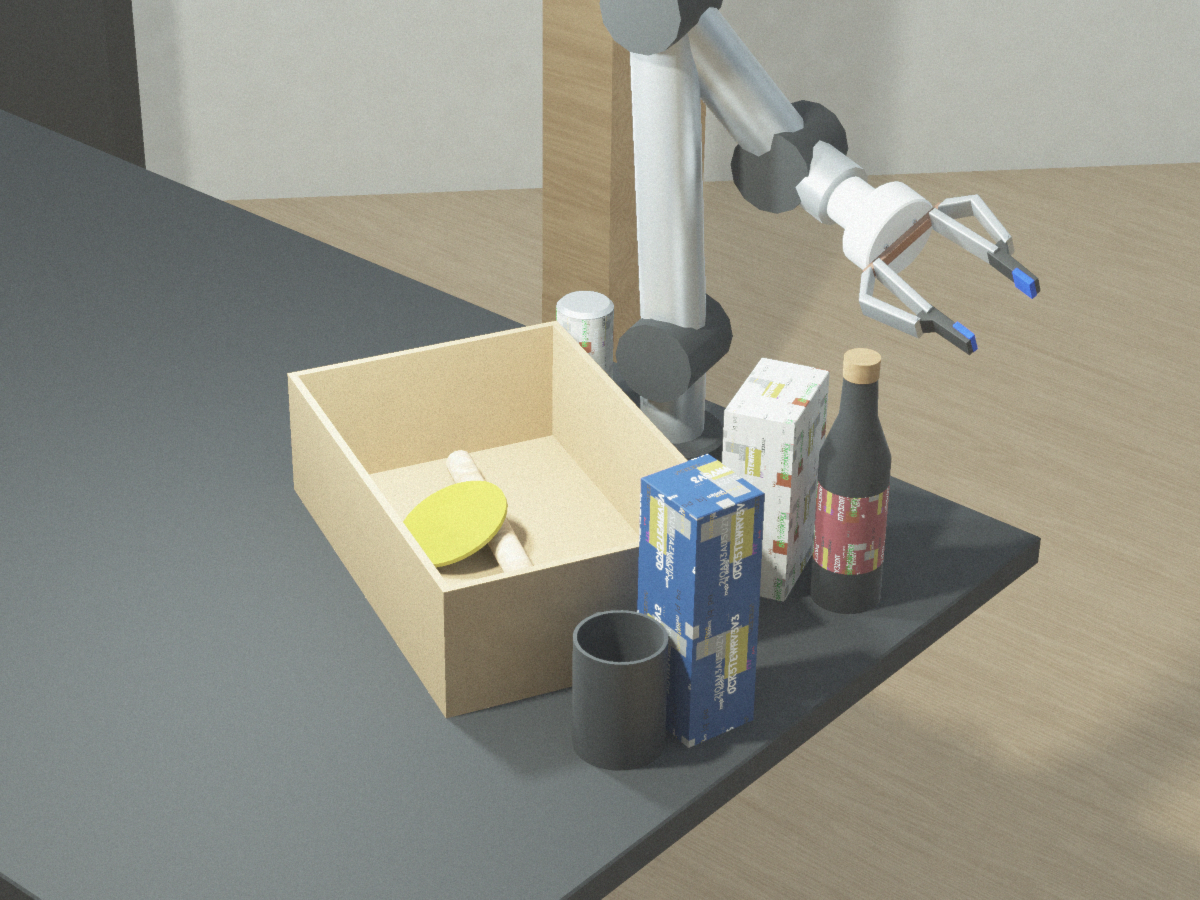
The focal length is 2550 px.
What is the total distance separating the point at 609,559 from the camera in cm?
201.6

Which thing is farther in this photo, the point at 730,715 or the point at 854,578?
the point at 854,578

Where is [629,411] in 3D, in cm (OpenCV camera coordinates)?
(2.6, -3.3, 221.6)

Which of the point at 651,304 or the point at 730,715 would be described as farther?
the point at 651,304

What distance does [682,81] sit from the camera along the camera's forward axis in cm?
216.5

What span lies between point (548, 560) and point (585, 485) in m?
0.13

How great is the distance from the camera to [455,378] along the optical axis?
7.641ft

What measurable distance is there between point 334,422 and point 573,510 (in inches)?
9.03

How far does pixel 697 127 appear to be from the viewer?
2.20m

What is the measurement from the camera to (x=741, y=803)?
3249 millimetres

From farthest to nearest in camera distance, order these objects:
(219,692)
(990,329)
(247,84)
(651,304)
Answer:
(247,84) > (990,329) > (651,304) > (219,692)

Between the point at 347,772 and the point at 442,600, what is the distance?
15.1 cm

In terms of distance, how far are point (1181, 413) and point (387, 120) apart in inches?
61.97

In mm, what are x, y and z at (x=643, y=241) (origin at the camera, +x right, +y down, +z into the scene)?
(38, -184, 2246)

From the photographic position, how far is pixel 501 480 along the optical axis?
7.655 feet

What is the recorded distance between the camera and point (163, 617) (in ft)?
7.02

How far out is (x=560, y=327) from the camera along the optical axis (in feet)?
7.68
